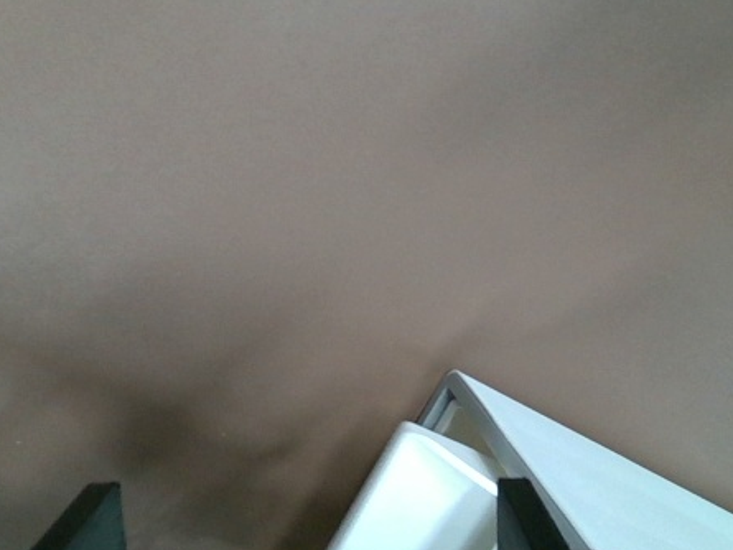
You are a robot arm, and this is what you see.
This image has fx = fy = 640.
Input: Forward gap along the gripper's pointing direction between gripper tips and the drawer at (397, 519)? A rough figure will do. Say it as you would aloud.
Output: Nineteen centimetres
Input: lateral delta fingertips to the drawer at (397, 519)
A rough figure will do. Say it as you would aloud.
Output: Right four centimetres
Input: Per the end effector's camera, does it need to go up or down to point at the drawer at (397, 519)?
Output: Down
